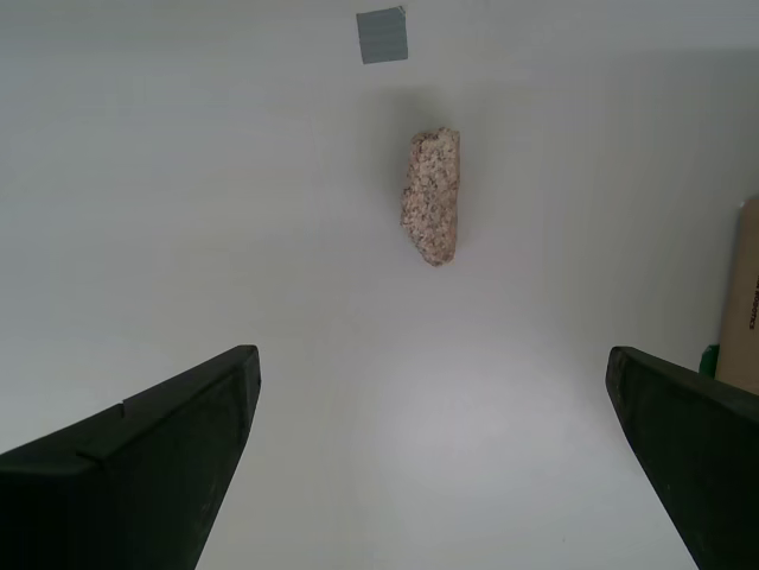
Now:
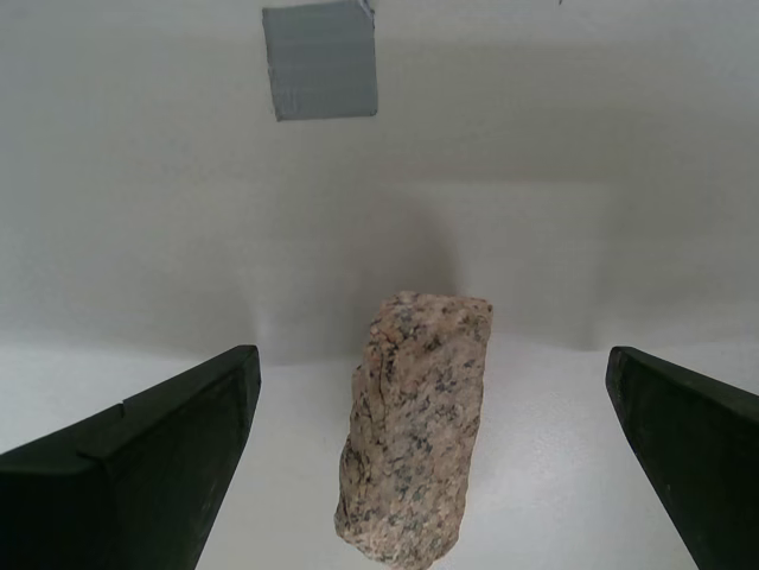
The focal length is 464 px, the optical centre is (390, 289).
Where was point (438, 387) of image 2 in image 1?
[438, 158]
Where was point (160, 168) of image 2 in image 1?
[311, 88]
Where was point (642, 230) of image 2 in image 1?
[532, 107]
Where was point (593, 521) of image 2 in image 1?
[521, 259]
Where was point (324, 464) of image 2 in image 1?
[387, 233]
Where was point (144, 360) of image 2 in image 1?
[301, 183]
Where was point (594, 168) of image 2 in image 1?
[507, 78]
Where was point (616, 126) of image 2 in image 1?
[516, 57]
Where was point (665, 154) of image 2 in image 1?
[540, 69]
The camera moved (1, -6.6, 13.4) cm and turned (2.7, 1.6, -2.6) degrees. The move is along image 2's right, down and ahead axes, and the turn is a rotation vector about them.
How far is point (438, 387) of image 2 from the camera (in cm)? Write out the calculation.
Match in image 1: (438, 158)
Lens distortion: small
Corrected for the turn = (438, 158) rotated by (-2.7, -1.6, 2.6) degrees = (430, 184)
Disparity in y = 184 - 387 = -203 px
Pixels from centre = 184 - 289 = -105 px
Depth = (focal length * move down - pixels from centre * move ahead) / disparity = (464 * (-6.6) - (-105) * 13.4) / (-203) = (-3062.4 - (-1407)) / (-203) = -1655.4 / (-203) = 8.2 cm
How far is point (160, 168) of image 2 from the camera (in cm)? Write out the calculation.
Match in image 1: (311, 88)
Lens distortion: small
Corrected for the turn = (311, 88) rotated by (-2.7, -1.6, 2.6) degrees = (308, 109)
Disparity in x = 308 - 160 = 148 px
Pixels from centre = 308 - 390 = -82 px
Depth = (focal length * move right - pixels from centre * move ahead) / disparity = (464 * 1 - (-82) * 13.4) / 148 = (464 - (-1098.8)) / 148 = 1562.8 / 148 = 10.6 cm
